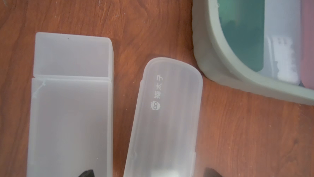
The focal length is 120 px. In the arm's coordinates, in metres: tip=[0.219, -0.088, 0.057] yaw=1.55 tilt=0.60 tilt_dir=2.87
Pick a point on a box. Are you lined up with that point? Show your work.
Box: at (209, 52)
Going straight down, the gripper lands at: (144, 157)
Error right in the image: about 0.056 m
Error up in the image: about 0.098 m
Image right, in the arm's axes = (cos(yaw), sin(yaw)) = (cos(1.55), sin(1.55)) = (0.021, 1.000)
Image up, in the arm's axes = (-sin(yaw), cos(yaw)) = (-1.000, 0.021)
Move = error right * image right + error up * image up = 0.056 * (0.021, 1.000) + 0.098 * (-1.000, 0.021) = (-0.097, 0.058) m
New position = tip + move = (0.219, -0.088) + (-0.097, 0.058) = (0.122, -0.030) m
Distance to move = sqrt((-0.097)^2 + 0.058^2) = 0.113 m
Lined up (within 0.02 m)? 0.113 >= 0.02, so no
